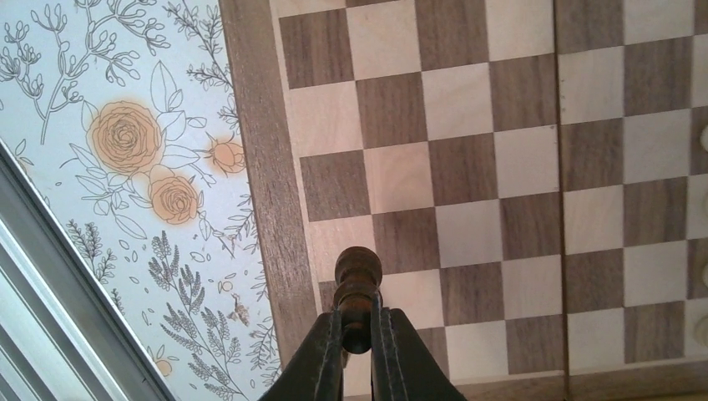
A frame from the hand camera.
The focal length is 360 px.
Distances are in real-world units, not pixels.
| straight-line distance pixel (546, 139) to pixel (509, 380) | 12.2 centimeters. |
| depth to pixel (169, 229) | 19.9 centimeters. |
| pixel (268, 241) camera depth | 17.4 centimeters. |
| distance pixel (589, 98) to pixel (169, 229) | 22.1 centimeters. |
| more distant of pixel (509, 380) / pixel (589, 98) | Pixel (509, 380). |
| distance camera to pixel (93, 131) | 19.1 centimeters. |
